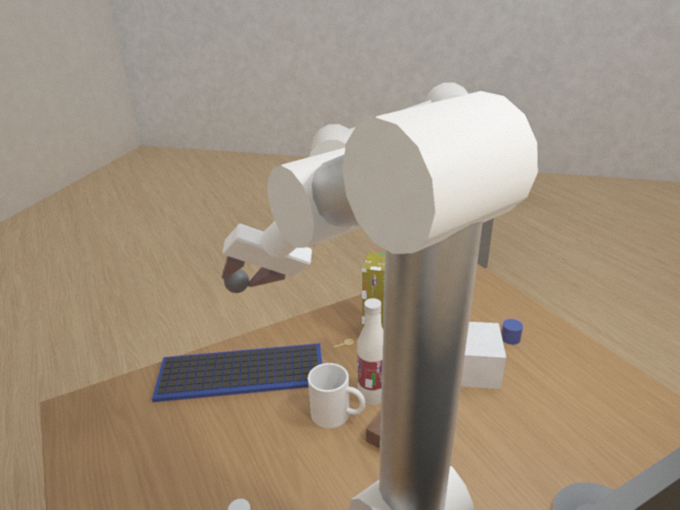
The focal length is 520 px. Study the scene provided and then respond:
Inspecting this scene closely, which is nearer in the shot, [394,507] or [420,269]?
[420,269]

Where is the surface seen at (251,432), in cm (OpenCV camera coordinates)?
(-17.2, 34.2, 101.2)

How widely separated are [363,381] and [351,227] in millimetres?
484

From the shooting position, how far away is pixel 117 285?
2.66 meters

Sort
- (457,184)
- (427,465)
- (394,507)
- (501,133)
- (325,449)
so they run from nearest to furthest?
(457,184) → (501,133) → (427,465) → (394,507) → (325,449)

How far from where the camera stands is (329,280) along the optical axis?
263.9cm

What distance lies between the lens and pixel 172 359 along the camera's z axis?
46.32 inches

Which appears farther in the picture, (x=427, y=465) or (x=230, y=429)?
(x=230, y=429)

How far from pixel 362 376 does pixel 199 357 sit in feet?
1.28

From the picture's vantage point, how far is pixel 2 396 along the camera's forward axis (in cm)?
199.8

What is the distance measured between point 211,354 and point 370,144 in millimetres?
911

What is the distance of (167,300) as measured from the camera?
2.53 m

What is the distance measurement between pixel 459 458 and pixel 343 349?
1.211 feet

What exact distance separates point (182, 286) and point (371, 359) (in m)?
1.83

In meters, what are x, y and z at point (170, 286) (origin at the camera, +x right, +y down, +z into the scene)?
(-0.852, 0.160, 2.631)

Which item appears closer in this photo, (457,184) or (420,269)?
(457,184)

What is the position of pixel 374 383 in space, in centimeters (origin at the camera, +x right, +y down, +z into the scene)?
(6.8, 25.4, 103.5)

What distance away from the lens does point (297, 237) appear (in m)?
0.64

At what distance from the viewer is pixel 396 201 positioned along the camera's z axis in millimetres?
384

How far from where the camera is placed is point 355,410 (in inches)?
39.82

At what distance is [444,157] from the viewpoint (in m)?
0.36

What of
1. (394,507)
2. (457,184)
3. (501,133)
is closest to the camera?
(457,184)

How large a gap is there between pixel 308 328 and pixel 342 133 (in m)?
0.48
